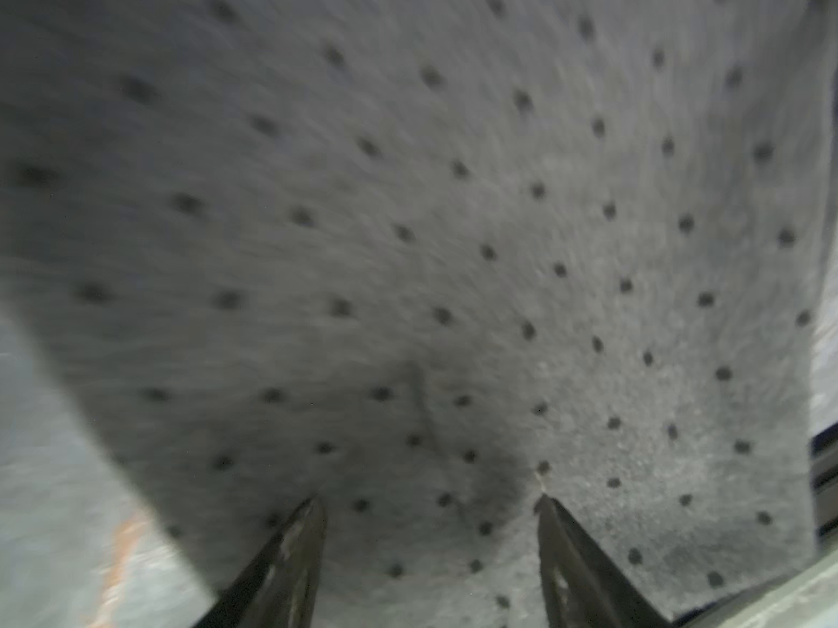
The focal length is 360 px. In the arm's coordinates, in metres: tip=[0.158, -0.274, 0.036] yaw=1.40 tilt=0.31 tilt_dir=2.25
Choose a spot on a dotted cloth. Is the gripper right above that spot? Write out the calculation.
Dotted cloth: pixel (400, 244)
Spot straight below the gripper: (419, 479)
Error right in the picture ≈ -0.003 m
Error up in the picture ≈ 0.063 m
Picture right, in the arm's axes = (cos(yaw), sin(yaw)) = (cos(1.40), sin(1.40)) = (0.170, 0.985)
Picture up, in the arm's axes = (-sin(yaw), cos(yaw)) = (-0.985, 0.170)
Move = error right × picture right + error up × picture up = -0.003 × (0.170, 0.985) + 0.063 × (-0.985, 0.170) = (-0.063, 0.008) m
Goal = tip + move = (0.158, -0.274) + (-0.063, 0.008) = (0.095, -0.266) m
Length of the move = √((-0.063)² + 0.008²) = 0.064 m
Lined up (within 0.02 m)? 0.064 ≥ 0.02, so no
